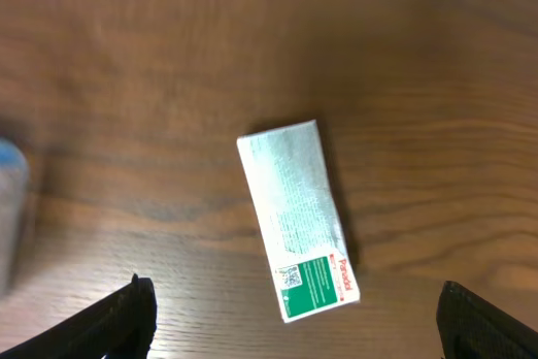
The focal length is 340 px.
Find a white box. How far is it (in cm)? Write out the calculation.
Position in the image: (298, 219)
Endpoints: (275, 127), (321, 310)
Size in the image = √((321 − 275)² + (310 − 127)²) = 189 px
True size ≈ 12.0 cm
Depth = focal length × true size / size in the image = 340 × 12.0 / 189 = 21.6 cm
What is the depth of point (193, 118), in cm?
22.9
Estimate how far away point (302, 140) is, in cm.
20.9
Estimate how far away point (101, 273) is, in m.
0.226
